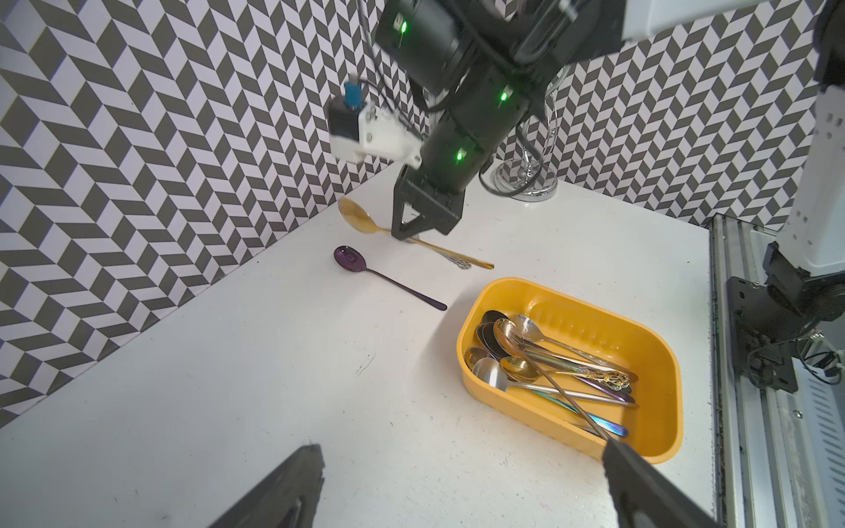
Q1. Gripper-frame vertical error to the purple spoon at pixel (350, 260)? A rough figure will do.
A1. Down 11 centimetres.

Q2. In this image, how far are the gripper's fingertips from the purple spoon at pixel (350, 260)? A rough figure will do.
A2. 43 centimetres.

